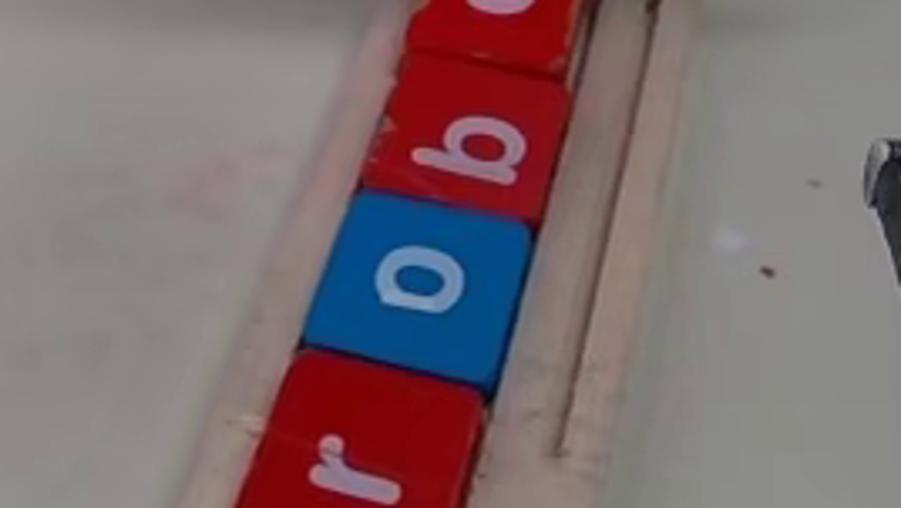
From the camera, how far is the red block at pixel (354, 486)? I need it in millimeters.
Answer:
About 192 millimeters
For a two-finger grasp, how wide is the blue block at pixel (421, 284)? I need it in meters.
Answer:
About 0.03 meters
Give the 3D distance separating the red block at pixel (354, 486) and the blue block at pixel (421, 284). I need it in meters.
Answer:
About 0.04 meters
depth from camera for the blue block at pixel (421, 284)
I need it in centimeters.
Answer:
About 21 centimeters
